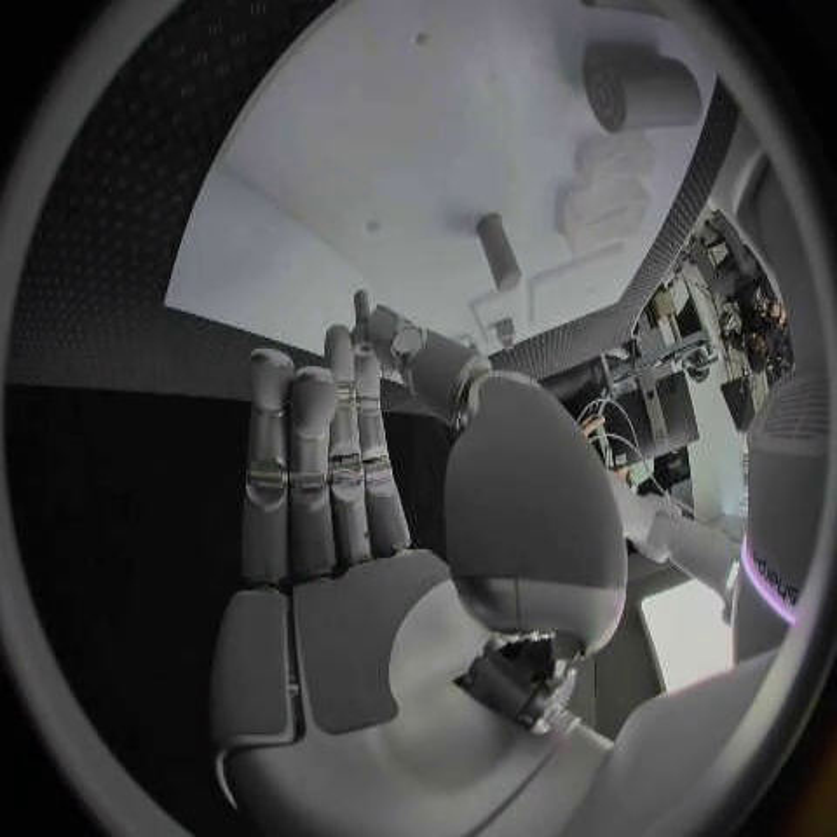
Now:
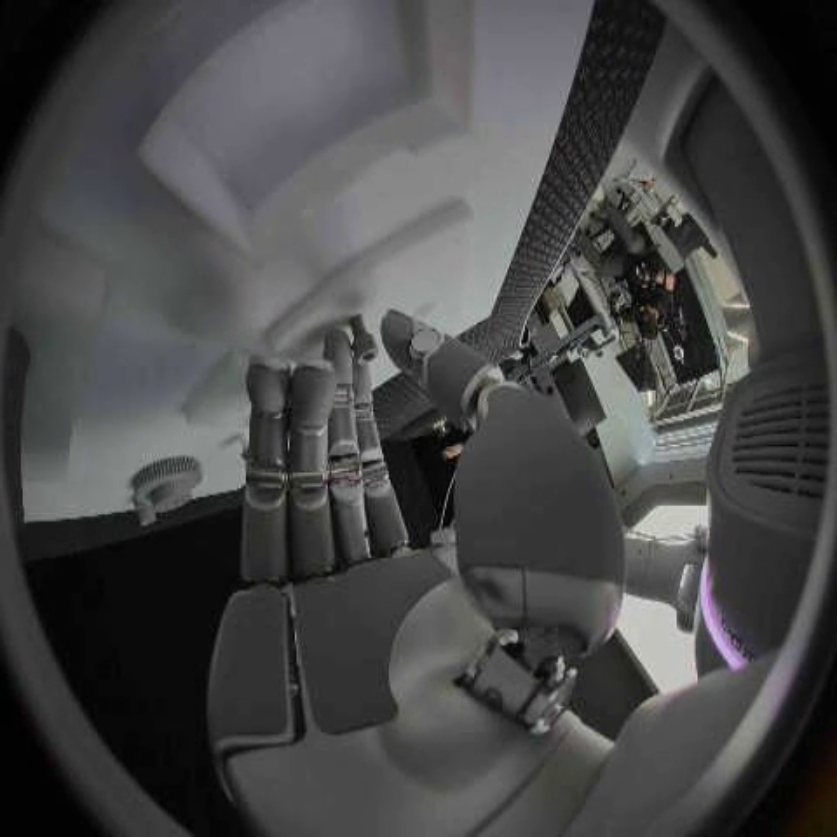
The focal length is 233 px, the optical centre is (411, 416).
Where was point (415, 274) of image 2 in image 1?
[595, 270]
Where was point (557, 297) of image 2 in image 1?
[667, 303]
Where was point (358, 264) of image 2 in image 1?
[579, 261]
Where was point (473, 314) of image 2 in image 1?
[608, 299]
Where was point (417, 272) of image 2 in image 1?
[596, 270]
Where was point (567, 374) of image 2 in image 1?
[668, 383]
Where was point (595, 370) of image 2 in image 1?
[698, 394]
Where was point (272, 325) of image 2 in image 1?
[539, 275]
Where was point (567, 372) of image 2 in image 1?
[669, 381]
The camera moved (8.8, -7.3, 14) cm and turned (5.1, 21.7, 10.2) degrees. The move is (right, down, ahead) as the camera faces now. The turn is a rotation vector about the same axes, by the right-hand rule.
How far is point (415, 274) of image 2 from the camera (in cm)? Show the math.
Same point in image 1: (595, 270)
Lens distortion: too large to triangulate
Estimated depth ≈ 11.6 cm
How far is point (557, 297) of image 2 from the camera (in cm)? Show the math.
Same point in image 1: (667, 303)
Lens distortion: too large to triangulate
Estimated depth ≈ 109.0 cm
